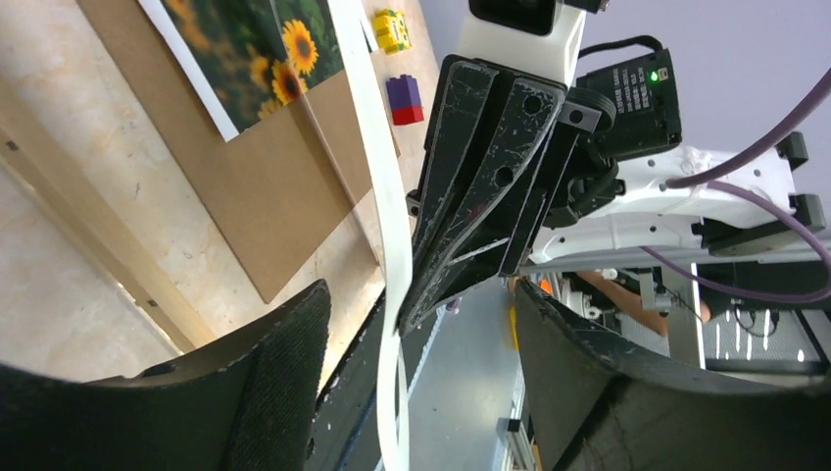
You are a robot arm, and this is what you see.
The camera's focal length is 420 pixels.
Projected onto the approach axis, the distance from the fingertips to the wood strip seen at <35, 159> comes to 8.5 cm.
Laterally, the wood strip seen at <35, 159> lies away from the gripper tips by 19.7 cm to the left.
